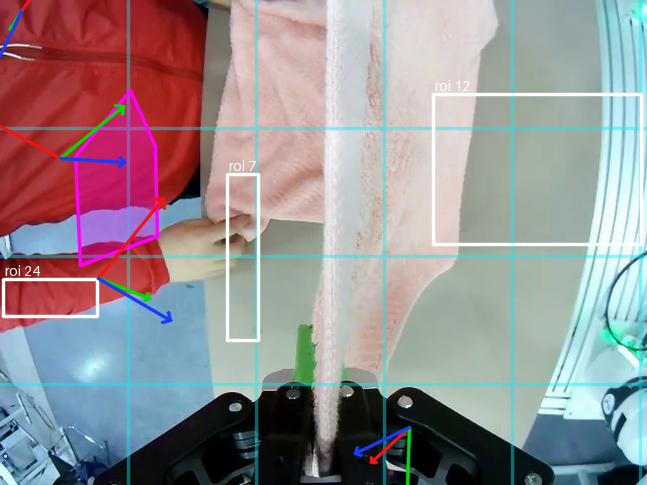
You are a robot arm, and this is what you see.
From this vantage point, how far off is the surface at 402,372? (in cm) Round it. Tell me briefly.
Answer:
55 cm or so.
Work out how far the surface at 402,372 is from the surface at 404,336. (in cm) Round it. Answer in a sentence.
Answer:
It comes to 6 cm.
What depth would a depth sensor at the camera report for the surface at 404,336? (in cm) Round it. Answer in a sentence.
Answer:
I'd estimate 54 cm.
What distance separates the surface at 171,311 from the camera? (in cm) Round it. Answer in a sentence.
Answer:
The camera is 184 cm from the surface at 171,311.
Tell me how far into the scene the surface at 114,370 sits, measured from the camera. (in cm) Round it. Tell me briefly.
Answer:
Looks like 216 cm.
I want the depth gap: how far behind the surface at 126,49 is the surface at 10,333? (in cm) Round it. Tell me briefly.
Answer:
227 cm more distance.
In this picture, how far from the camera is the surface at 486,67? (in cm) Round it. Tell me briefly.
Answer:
Roughly 41 cm from the viewpoint.
